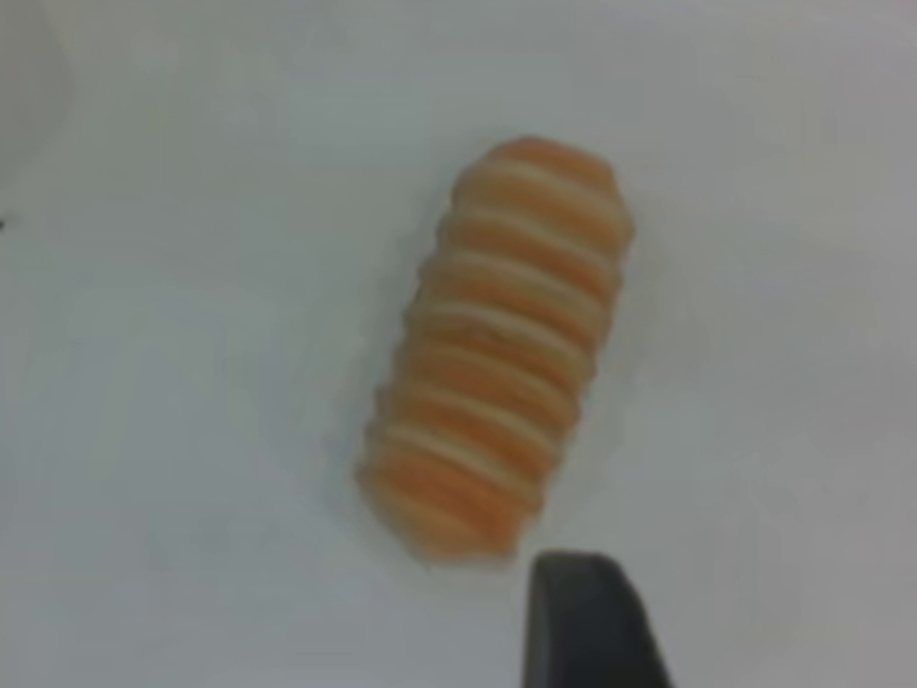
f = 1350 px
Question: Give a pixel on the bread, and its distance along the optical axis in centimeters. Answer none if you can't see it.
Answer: (500,351), 42 centimetres

